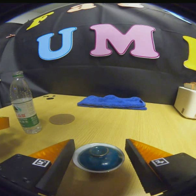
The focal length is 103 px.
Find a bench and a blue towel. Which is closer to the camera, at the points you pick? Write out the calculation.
Bench: pixel (157, 131), depth: about 30.3 cm
Blue towel: pixel (111, 102), depth: about 57.8 cm
Depths: 30.3 < 57.8
Closer: bench
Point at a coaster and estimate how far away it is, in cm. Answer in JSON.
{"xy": [62, 118], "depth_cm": 39.3}
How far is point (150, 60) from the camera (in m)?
0.48
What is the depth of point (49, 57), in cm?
63.1
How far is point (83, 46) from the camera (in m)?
0.54
